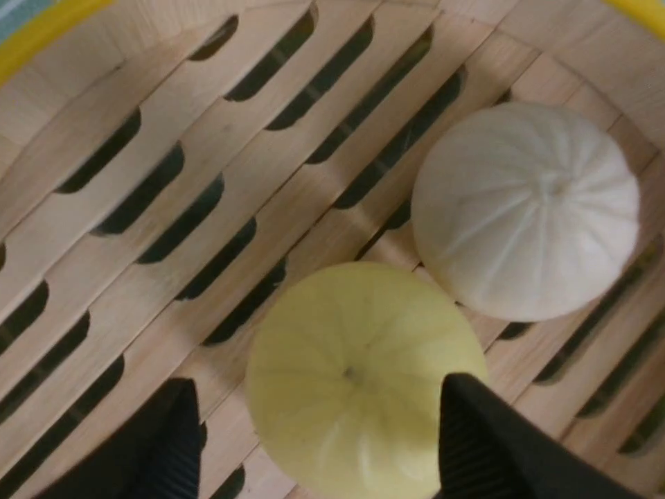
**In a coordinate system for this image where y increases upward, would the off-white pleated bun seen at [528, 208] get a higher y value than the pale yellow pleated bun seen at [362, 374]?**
Yes

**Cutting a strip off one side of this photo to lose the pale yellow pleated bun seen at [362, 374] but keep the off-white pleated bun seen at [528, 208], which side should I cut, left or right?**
Left

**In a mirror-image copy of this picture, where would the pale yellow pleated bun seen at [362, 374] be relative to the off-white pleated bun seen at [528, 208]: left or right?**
Right

